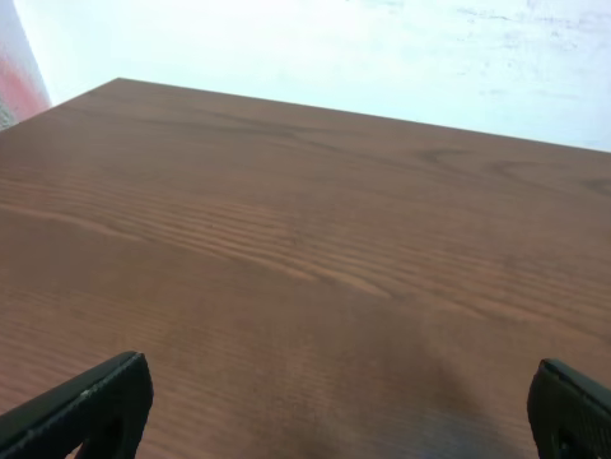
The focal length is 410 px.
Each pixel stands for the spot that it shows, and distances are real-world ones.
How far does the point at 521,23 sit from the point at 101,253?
0.548m

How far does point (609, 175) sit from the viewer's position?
0.479 metres

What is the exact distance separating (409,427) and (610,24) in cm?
53.7

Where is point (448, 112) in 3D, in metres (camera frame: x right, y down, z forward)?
(0.211, -0.171, 0.592)

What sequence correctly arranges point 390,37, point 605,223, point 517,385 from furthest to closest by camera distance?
point 390,37 > point 605,223 > point 517,385

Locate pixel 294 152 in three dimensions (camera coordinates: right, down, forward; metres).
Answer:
(-0.012, -0.095, 0.513)

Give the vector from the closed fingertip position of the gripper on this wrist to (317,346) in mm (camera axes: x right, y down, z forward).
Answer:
(2, 47, 192)

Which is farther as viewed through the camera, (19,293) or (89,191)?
(89,191)

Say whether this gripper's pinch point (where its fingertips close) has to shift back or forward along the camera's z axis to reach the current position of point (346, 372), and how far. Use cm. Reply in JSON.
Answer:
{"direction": "forward", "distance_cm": 17.5}

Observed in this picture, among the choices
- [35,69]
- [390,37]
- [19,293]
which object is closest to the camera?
[19,293]

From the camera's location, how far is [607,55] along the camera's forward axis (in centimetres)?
49.1

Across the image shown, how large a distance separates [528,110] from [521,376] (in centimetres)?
42.8

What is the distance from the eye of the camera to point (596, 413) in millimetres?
68

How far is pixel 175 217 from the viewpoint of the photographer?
405mm

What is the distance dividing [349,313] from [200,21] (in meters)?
0.536

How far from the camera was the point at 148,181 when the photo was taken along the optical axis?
455mm

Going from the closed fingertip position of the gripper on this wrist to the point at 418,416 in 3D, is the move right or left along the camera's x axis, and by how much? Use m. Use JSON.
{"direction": "right", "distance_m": 0.062}

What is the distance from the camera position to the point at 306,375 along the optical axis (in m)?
0.269

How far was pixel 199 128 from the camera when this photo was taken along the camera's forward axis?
566mm

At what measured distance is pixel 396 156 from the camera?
50.7 cm

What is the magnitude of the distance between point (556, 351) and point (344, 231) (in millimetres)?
198

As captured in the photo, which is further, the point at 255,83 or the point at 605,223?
the point at 255,83

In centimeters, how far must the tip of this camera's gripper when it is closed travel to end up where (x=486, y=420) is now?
19.7

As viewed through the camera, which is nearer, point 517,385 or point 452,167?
point 517,385

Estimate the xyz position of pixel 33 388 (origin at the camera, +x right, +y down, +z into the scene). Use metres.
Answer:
(-0.166, 0.097, 0.265)

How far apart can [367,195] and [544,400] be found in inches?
14.17

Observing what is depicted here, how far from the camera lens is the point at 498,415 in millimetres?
244
